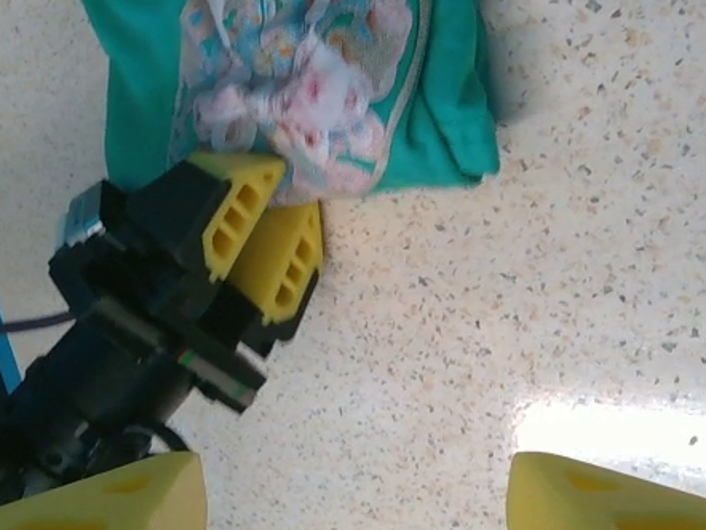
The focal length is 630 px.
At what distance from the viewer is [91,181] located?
1.398ft

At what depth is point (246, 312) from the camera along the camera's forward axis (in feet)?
0.87

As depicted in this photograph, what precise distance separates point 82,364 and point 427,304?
0.14 meters

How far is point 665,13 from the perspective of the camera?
7.15 inches

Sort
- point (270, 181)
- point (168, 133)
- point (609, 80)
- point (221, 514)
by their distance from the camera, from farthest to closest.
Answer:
point (221, 514)
point (168, 133)
point (270, 181)
point (609, 80)

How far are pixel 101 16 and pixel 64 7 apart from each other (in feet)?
0.33

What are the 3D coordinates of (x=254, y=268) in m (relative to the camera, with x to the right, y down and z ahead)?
(-0.043, 0.002, 0.272)

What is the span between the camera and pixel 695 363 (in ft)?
0.67

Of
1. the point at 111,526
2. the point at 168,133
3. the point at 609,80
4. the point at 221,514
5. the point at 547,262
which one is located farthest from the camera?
the point at 221,514

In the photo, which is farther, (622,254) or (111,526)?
(622,254)

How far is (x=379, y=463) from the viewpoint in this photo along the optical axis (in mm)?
318

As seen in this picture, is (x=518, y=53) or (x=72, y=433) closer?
(x=518, y=53)

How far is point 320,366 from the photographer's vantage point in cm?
32.6

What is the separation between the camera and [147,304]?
227 mm

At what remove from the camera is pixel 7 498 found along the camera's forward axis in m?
0.22

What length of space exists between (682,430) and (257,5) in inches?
8.74

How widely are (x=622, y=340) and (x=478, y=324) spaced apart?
0.06 m

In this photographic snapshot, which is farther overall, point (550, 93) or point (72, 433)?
point (72, 433)

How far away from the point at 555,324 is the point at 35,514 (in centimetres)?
19.7

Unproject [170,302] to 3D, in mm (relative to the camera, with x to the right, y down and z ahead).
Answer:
(-67, 14, 227)

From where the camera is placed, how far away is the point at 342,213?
0.936 ft

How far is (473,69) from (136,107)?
195 millimetres

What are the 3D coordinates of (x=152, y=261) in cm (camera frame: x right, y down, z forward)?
(-7.6, -0.2, 23.8)
